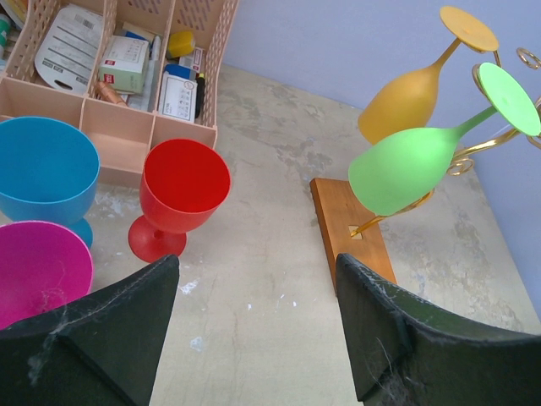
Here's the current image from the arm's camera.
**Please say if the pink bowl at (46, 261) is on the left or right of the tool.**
left

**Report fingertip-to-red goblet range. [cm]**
23.7 centimetres

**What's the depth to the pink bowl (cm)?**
27.3 centimetres

